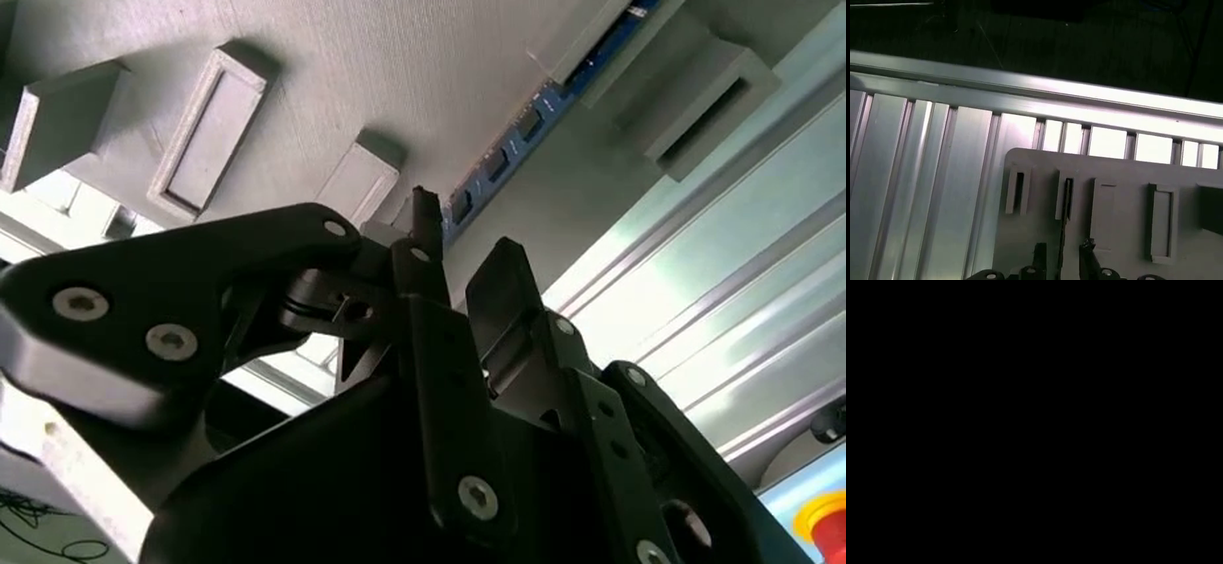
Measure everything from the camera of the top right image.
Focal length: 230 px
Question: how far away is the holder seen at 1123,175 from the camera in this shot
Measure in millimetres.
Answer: 192 millimetres, roughly.

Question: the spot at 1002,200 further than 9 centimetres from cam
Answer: Yes

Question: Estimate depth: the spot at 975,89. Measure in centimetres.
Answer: The depth is 20.4 centimetres.

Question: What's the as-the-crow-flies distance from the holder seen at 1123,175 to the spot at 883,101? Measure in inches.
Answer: They're about 8.5 inches apart.

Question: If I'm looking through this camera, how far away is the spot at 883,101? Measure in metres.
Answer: Depth: 0.201 metres.

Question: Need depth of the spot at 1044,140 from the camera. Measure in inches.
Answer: Around 8.0 inches.

